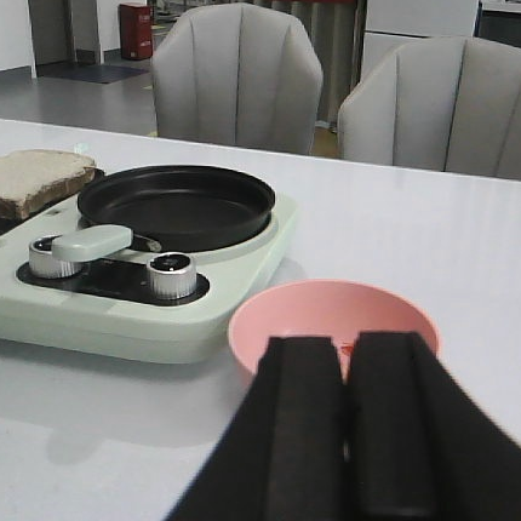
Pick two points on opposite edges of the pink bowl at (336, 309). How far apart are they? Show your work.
Real size ≈ 13.0 cm
Edge pixels: (227, 334), (429, 319)
Size in pixels = √((429 - 227)² + (334 - 319)²) = 203 px
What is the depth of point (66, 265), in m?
0.401
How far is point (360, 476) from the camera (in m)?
0.080
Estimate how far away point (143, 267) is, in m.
0.424
